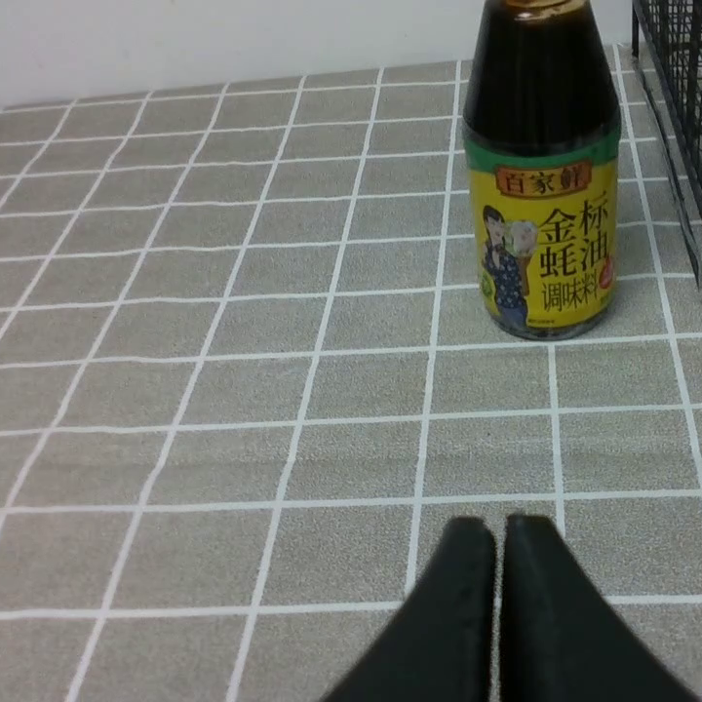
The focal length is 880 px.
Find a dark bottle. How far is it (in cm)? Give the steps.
Location: (541, 98)
Endpoints: (470, 169), (616, 169)
Apparent size = 616 - 470 = 146 px
Physical size ~ 5.4 cm
Depth = focal length * physical size / apparent size = 880 * 5.4 / 146 = 32.5 cm
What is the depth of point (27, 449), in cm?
34.2
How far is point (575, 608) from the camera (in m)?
0.09
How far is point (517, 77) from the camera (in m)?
0.30
